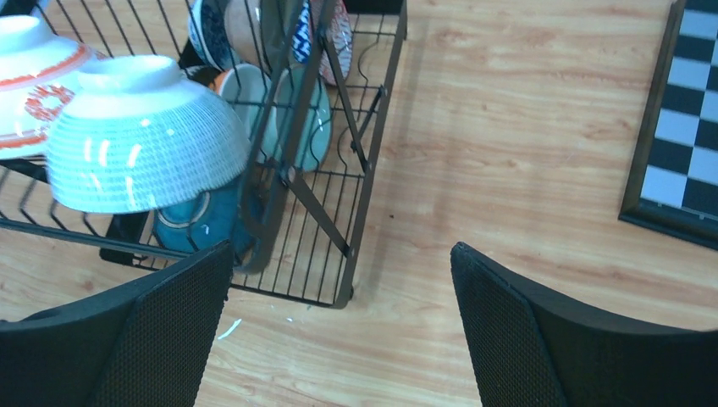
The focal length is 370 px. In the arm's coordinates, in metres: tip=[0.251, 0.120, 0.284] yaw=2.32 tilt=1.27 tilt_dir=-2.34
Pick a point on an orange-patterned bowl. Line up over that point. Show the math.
Orange-patterned bowl: at (43, 57)
Spot straight below the gripper: (392, 314)
Offset right in the image ~ -0.193 m
Offset up in the image ~ 0.133 m
Image right, in the arm's axes = (cos(yaw), sin(yaw)) = (cos(2.32), sin(2.32)) = (-0.681, 0.732)
Image up, in the arm's axes = (-sin(yaw), cos(yaw)) = (-0.732, -0.681)
Move = offset right * image right + offset up * image up = -0.193 * (-0.681, 0.732) + 0.133 * (-0.732, -0.681) = (0.034, -0.232) m
New position = tip + move = (0.251, 0.120) + (0.034, -0.232) = (0.285, -0.112) m
Distance to move = sqrt(0.034**2 + (-0.232)**2) = 0.234 m
Lined up before moving (within 0.02 m)? 0.234 >= 0.02, so no
